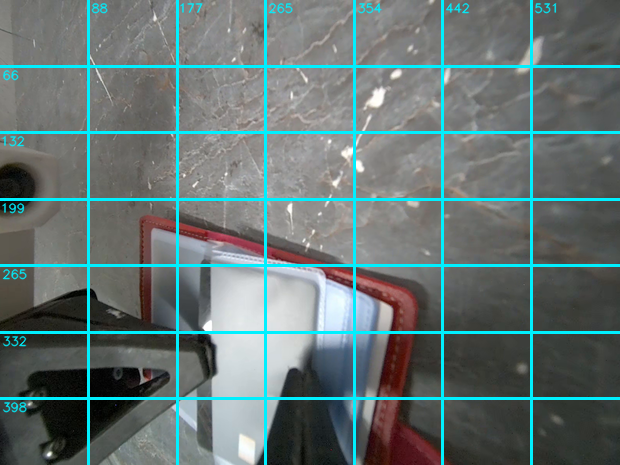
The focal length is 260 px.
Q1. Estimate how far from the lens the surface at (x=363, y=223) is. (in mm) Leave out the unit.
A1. 89

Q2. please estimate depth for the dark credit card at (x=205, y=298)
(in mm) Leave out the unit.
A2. 122

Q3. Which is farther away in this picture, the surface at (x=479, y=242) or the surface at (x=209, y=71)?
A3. surface at (x=209, y=71)

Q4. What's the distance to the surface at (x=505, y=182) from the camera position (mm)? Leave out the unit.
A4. 67

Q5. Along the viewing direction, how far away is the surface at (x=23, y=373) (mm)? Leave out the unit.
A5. 99

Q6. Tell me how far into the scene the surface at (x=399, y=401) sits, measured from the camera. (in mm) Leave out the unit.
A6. 81

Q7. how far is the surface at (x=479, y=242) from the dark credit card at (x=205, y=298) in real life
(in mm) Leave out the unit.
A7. 111

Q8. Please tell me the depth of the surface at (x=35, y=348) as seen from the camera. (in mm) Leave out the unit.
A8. 100

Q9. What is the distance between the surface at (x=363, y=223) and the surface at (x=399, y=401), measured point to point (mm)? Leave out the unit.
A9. 53

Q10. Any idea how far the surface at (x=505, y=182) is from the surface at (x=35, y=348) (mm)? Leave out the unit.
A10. 170

